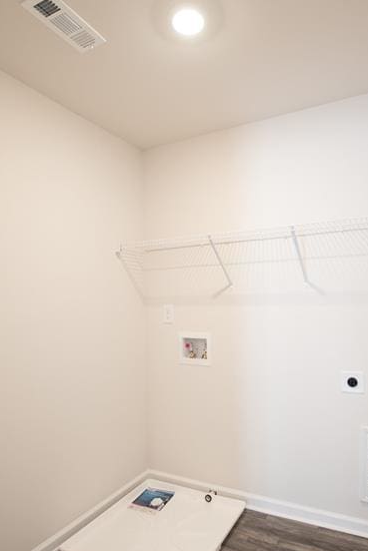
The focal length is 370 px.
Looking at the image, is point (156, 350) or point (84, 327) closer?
point (84, 327)

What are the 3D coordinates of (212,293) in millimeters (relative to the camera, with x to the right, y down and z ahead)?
(198, 133, 2482)

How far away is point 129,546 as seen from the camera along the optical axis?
188cm

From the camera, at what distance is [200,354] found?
2.52m

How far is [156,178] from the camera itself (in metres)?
2.79

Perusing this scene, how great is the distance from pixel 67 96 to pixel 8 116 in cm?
36

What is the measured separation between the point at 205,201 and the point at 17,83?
4.00 ft

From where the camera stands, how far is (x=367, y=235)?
6.56ft

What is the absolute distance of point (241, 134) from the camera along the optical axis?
2.44 m

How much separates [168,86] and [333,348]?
66.9 inches

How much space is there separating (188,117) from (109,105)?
1.55 ft

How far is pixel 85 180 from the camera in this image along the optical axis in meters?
2.35

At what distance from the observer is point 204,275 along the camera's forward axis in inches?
99.2

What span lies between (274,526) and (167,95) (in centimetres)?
256

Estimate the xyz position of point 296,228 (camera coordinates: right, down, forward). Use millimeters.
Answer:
(656, -269, 2119)

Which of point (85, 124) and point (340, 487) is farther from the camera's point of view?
point (85, 124)

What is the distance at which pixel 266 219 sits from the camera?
2.32 m

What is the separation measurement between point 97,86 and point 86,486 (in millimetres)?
2272

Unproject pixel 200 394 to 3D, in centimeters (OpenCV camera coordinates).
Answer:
(12, 83, 249)

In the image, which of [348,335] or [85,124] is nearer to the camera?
[348,335]

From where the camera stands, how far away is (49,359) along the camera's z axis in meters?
2.02
